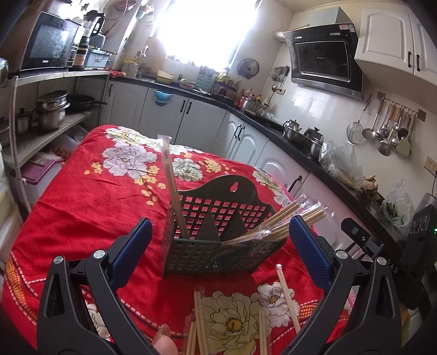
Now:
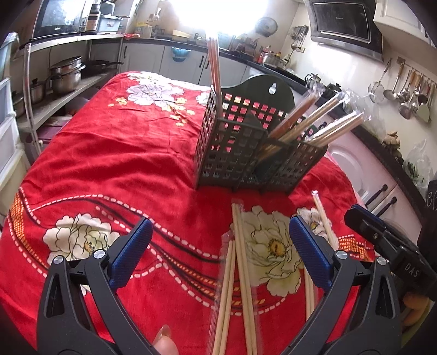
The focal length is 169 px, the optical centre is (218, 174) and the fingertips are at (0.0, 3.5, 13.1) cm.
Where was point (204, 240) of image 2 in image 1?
[170, 321]
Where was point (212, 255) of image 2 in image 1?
[177, 333]
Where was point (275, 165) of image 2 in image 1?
[234, 259]
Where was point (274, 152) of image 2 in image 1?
[232, 251]
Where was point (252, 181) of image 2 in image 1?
[215, 268]
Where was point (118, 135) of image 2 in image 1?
[92, 218]
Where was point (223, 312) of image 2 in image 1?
out of view
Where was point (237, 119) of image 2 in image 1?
[199, 216]
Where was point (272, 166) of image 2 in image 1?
[232, 259]
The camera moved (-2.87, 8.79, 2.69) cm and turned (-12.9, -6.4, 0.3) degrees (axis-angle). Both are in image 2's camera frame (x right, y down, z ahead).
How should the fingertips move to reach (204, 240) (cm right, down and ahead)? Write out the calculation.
Same point in image 1: (170, 321)
Lens distortion: too large to triangulate
Estimated depth ~ 17.7 cm
Right of the camera ~ -1.5 cm
Down from the camera ~ 7.3 cm
Offset = (right, down, depth) - fingertips = (-1.5, 7.3, 17.7) - (0.0, 3.5, 13.1) = (-1.5, 3.8, 4.6) cm
Is that point where the fingertips would close? no
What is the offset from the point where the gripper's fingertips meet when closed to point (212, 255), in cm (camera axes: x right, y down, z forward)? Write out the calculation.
Same point in image 1: (177, 333)
Lens distortion: too large to triangulate
Estimated depth ~ 16.6 cm
Right of the camera ~ -0.6 cm
Down from the camera ~ 8.7 cm
Offset = (right, down, depth) - fingertips = (-0.6, 8.7, 16.6) - (0.0, 3.5, 13.1) = (-0.6, 5.2, 3.5) cm
Is that point where the fingertips would close? no
